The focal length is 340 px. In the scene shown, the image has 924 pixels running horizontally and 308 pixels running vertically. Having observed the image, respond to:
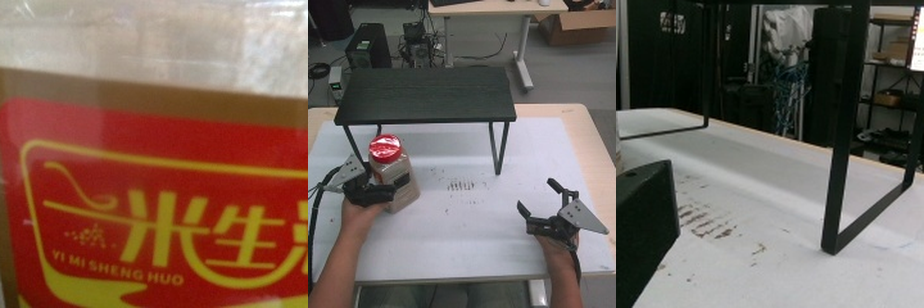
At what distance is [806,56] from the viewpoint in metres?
2.154

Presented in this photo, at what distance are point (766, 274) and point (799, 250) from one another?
1.50 inches

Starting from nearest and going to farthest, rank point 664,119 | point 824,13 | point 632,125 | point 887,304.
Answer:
point 887,304
point 632,125
point 664,119
point 824,13

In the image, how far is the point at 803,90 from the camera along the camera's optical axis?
85.07 inches

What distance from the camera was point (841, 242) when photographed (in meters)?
0.249

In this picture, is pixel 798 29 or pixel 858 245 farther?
pixel 798 29

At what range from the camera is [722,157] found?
43.4 centimetres

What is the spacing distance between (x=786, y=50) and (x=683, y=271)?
2.034 m

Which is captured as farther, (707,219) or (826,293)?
(707,219)

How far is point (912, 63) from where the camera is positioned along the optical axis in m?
1.513

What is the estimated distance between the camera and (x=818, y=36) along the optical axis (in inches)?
80.33

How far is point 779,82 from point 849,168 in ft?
5.787

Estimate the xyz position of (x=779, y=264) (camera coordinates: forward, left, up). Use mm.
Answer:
(224, -7, -73)

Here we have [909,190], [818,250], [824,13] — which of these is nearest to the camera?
[818,250]

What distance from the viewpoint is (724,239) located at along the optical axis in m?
0.251

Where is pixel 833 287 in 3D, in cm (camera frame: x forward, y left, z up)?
(20.3, -4.0, -8.2)

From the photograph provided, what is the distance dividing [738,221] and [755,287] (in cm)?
8.3

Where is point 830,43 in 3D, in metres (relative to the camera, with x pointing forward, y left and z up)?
(2.028, -0.377, 0.678)

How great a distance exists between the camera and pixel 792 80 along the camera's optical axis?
213.1 centimetres

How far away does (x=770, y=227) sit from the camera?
0.270m

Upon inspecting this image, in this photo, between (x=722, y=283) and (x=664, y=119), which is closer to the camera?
(x=722, y=283)

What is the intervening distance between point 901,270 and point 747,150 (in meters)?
0.292

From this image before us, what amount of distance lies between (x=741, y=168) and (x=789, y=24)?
187.8 centimetres
